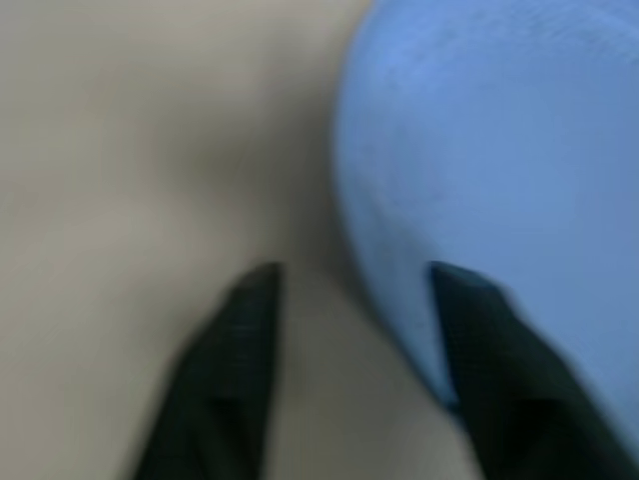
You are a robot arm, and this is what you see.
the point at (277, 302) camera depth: 9 centimetres
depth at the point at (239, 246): 10 centimetres
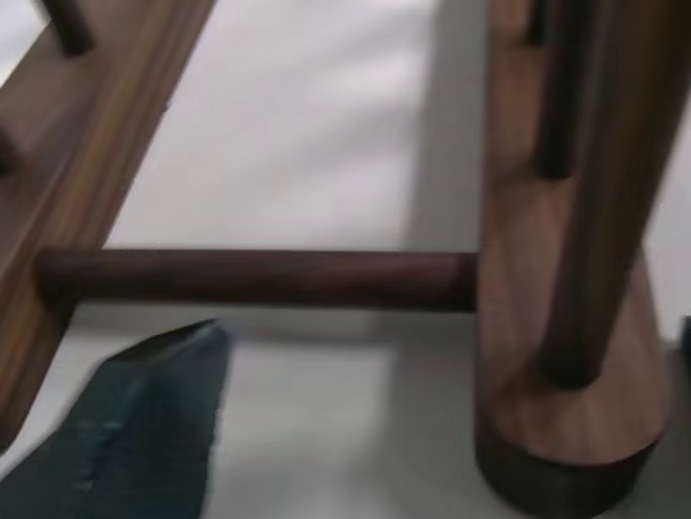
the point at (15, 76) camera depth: 14 centimetres
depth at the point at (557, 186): 10 centimetres
